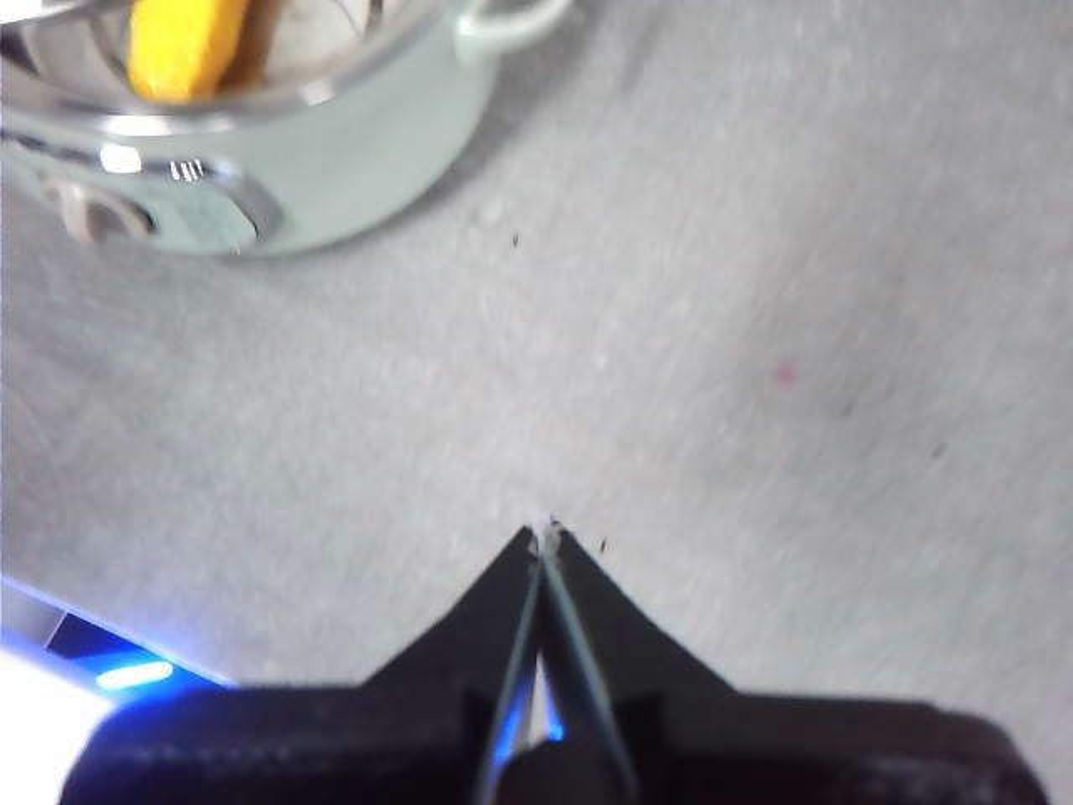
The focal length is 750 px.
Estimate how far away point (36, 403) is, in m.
0.36
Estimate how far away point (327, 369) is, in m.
0.38
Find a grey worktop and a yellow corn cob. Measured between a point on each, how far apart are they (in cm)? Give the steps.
Grey worktop: at (755, 334), depth ≈ 40.4 cm
Yellow corn cob: at (183, 46), depth ≈ 29.3 cm
Offset across the image ≈ 27.1 cm
Depth offset = 40.4 - 29.3 = 11.1 cm
Total distance = √(offset across the image² + depth offset²) = √(27.1² + 11.1²) = 29.3 cm
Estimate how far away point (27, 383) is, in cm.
36.2
